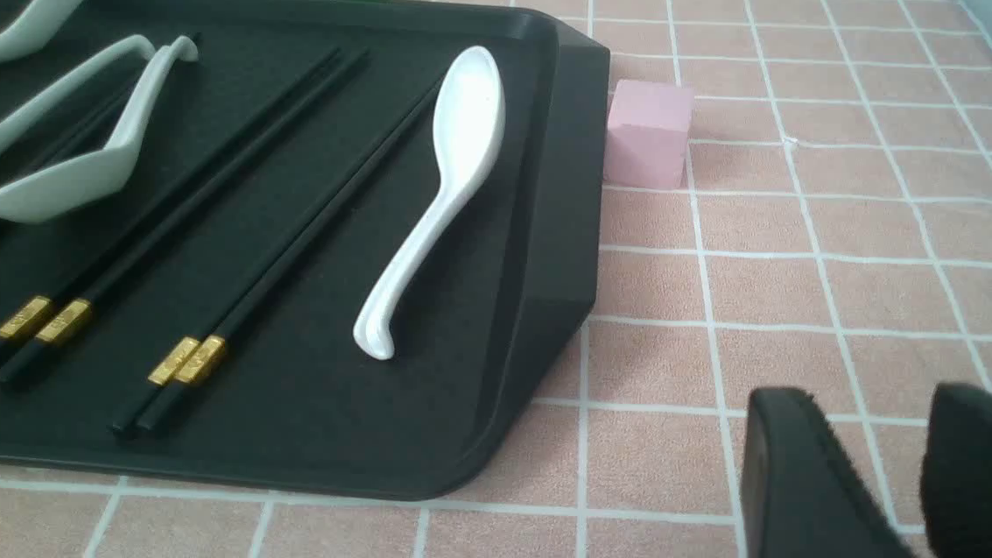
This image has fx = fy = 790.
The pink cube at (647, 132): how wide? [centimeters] Somewhere near 3.6 centimeters.
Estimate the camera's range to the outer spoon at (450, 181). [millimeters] Roughly 344 millimeters.
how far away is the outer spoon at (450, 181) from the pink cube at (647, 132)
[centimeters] It comes to 8.9 centimeters.
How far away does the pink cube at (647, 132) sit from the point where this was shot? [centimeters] 35.1 centimeters from the camera.
